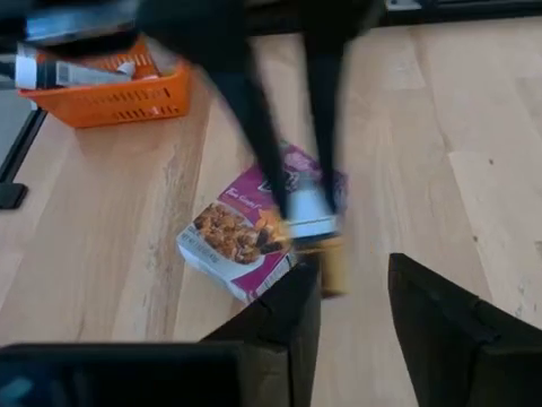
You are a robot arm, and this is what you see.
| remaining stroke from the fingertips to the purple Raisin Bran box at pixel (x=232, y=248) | 128 mm |
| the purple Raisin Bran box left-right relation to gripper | Left |
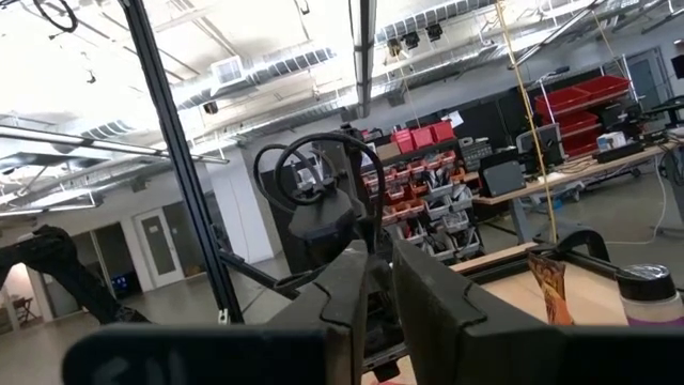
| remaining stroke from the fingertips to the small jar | 183 mm |
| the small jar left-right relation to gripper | Right |
